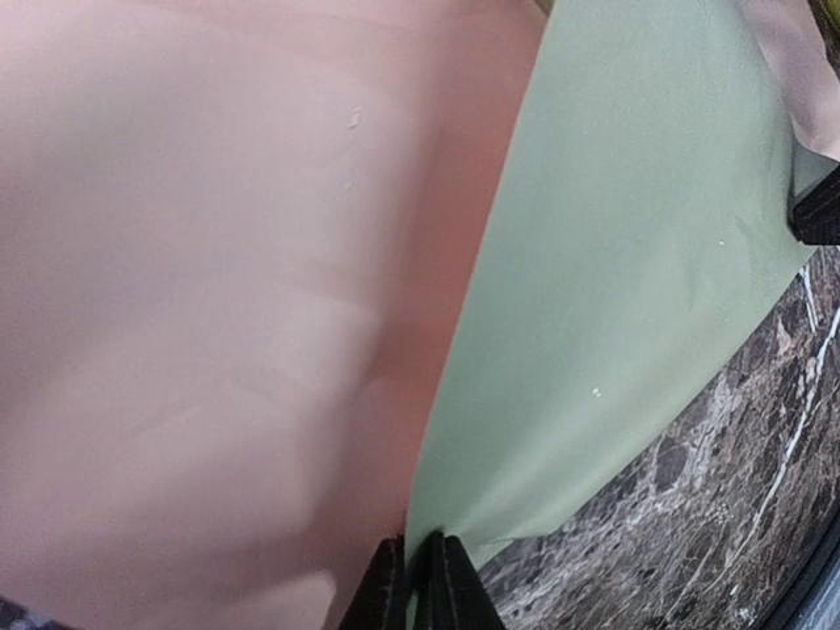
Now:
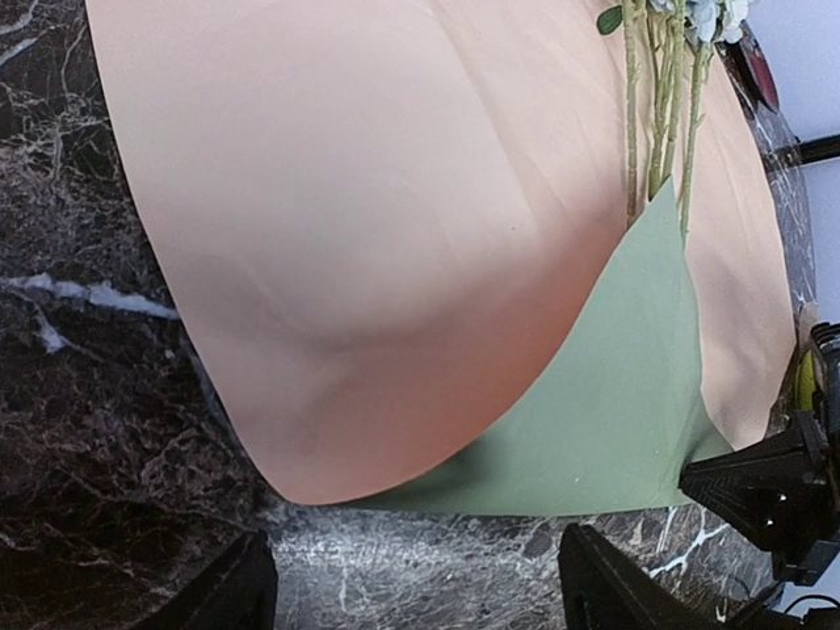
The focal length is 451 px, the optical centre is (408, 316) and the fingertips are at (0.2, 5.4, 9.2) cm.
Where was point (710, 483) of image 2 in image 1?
[833, 222]
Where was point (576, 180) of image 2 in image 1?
out of view
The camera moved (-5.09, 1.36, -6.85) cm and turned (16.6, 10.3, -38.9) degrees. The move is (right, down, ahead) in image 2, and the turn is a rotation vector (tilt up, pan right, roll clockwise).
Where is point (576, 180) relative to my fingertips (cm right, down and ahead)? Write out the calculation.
Match in image 1: out of view, so can't triangulate
Estimated depth: about 19.2 cm
Right of the camera: about 7.8 cm
Down from the camera: about -6.3 cm
Offset = (right, down, depth) - fingertips = (7.8, -6.3, 19.2) - (0.2, 5.4, 9.2) = (7.6, -11.7, 10.0) cm
Would closing now pinch that exact spot? no
